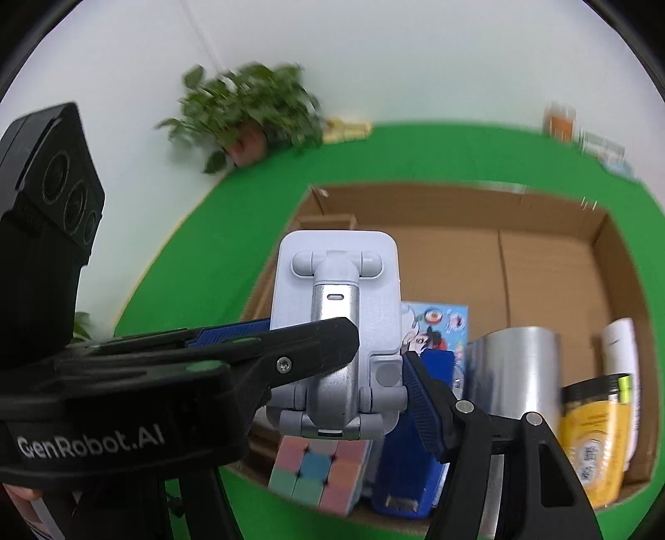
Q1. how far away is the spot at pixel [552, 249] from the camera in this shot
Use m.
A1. 0.243 m from the camera.

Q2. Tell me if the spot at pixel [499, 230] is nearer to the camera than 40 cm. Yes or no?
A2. yes

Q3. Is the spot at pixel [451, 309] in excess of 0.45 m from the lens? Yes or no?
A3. no

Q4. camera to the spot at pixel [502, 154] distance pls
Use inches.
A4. Looks like 15.3 in.

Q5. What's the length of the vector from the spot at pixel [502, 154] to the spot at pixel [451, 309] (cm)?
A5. I'd say 40.4 cm.

